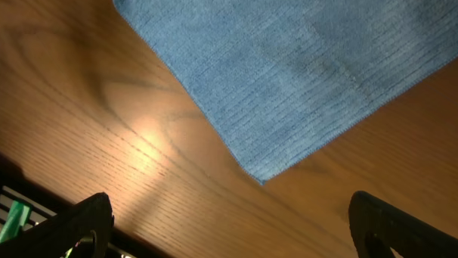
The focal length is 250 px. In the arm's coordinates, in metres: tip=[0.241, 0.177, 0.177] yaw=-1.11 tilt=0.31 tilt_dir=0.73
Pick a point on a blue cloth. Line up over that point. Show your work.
Blue cloth: at (290, 57)
Going straight down, the gripper lands at: (241, 129)
Gap right in the image ≈ 0.052 m
Gap up in the image ≈ 0.080 m
Image right, in the arm's axes = (cos(yaw), sin(yaw)) = (cos(-1.11), sin(-1.11)) = (0.445, -0.896)
Image up, in the arm's axes = (-sin(yaw), cos(yaw)) = (0.896, 0.445)
Move = gap right * image right + gap up * image up = 0.052 * (0.445, -0.896) + 0.080 * (0.896, 0.445) = (0.095, -0.011) m
New position = tip + move = (0.241, 0.177) + (0.095, -0.011) = (0.336, 0.166) m
Length of the move = sqrt(0.095^2 + (-0.011)^2) = 0.096 m
Lined up already (within 0.02 m)? 0.096 >= 0.02, so no
